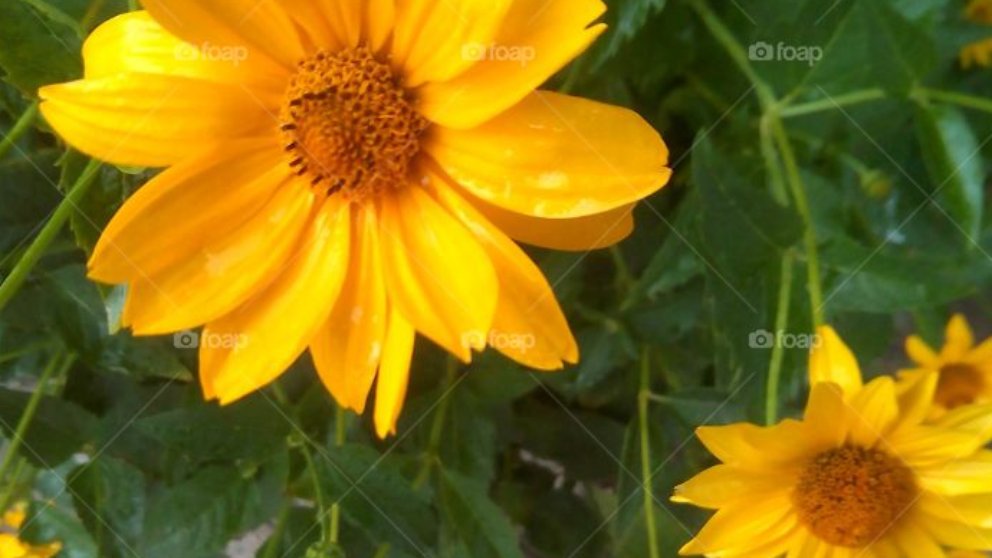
Input: width of the flower center at 350,124 (metres)? Round it.
Output: 0.02
Input: Looking at this photo, what's the depth of the yellow flower at 348,117 (metres)? Round it.
Output: 0.22
